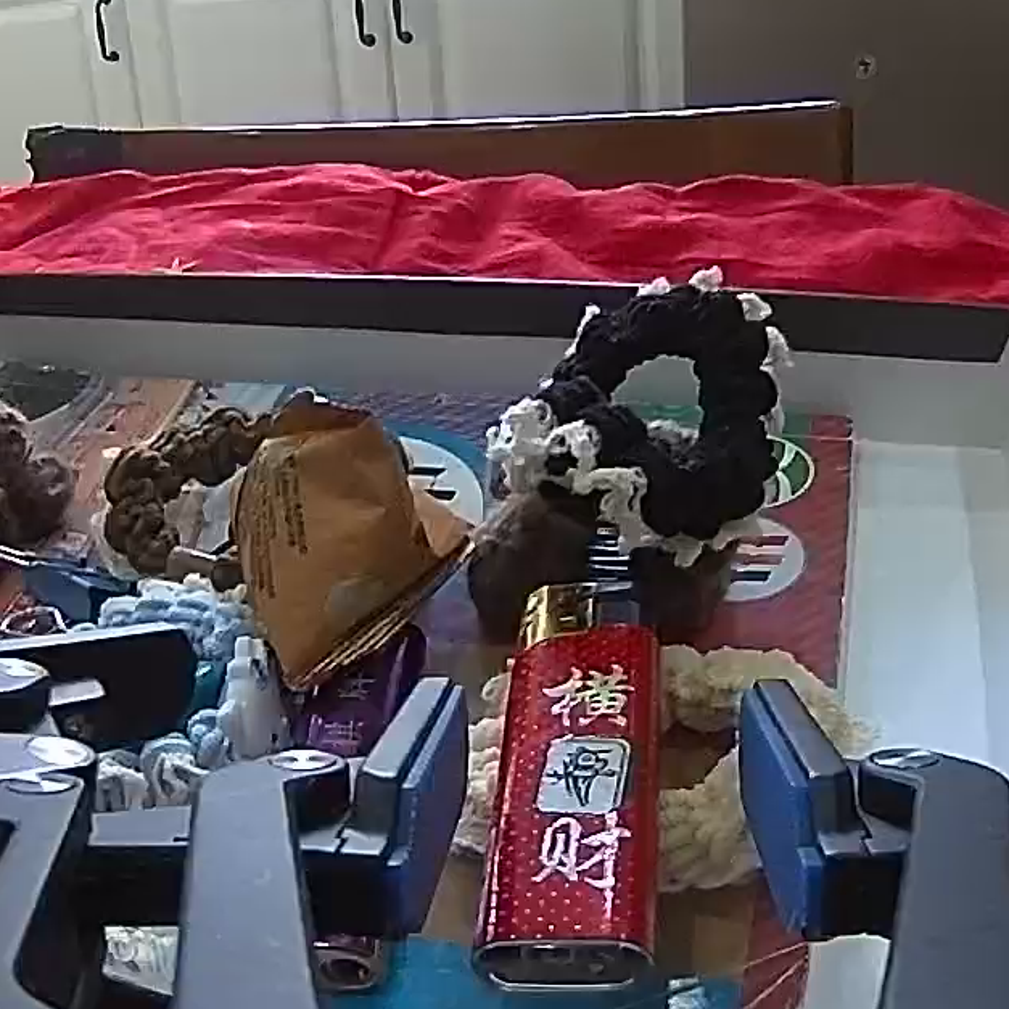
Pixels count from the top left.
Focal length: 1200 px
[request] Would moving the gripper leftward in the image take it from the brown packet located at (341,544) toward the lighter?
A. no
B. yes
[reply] A. no
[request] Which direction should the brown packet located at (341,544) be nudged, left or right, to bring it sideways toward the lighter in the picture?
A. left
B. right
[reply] B. right
